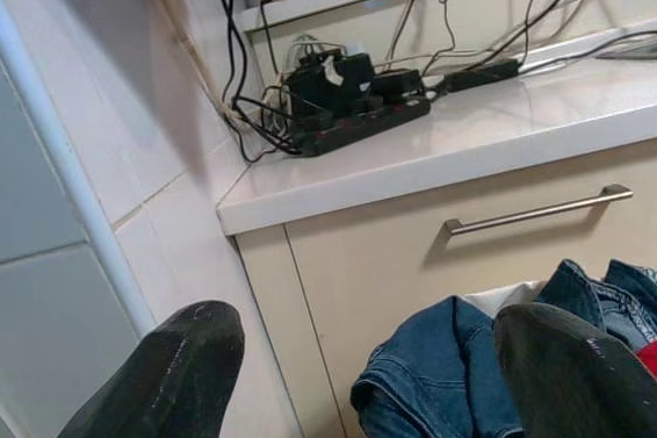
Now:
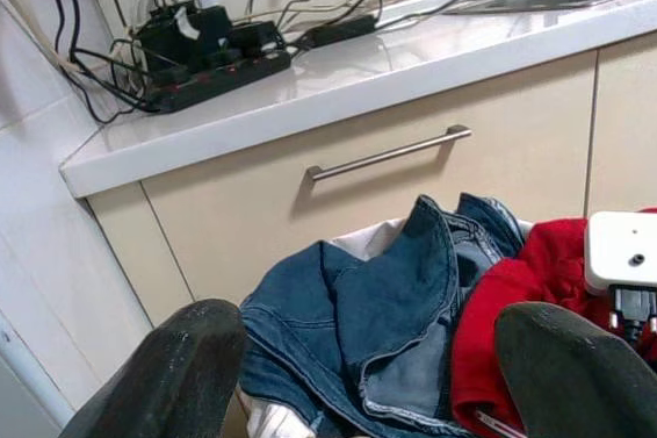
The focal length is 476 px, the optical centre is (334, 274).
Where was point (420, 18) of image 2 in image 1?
[569, 61]
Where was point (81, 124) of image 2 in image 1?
[234, 164]
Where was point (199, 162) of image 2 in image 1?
[340, 207]
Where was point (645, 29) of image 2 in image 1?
out of view
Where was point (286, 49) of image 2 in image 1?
[425, 95]
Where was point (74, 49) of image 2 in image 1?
[237, 97]
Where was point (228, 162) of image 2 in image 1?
[367, 209]
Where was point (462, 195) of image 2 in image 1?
[612, 262]
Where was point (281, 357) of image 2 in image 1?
[414, 415]
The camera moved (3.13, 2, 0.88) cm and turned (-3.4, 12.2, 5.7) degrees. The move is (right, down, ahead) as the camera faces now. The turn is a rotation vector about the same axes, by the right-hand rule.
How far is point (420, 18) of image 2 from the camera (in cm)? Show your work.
In image 1: (569, 61)
Lens distortion: small
With the camera's turn undone = (569, 61) rotated by (3.4, -12.2, -5.7) degrees = (436, 27)
Parallax in x = 436 - 420 = 16 px
Pixels from centre = 436 - 334 = 102 px
Depth = (focal length · move right - pixels from centre · move ahead) / parallax = (476 · 3.13 - 102 · 0.88) / 16 = (1489.88 - 89.76) / 16 = 1400.12 / 16 = 87.5 cm
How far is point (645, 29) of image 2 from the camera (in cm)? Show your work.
In image 1: out of view, so can't triangulate
Depth by eye ≈ 56.4 cm
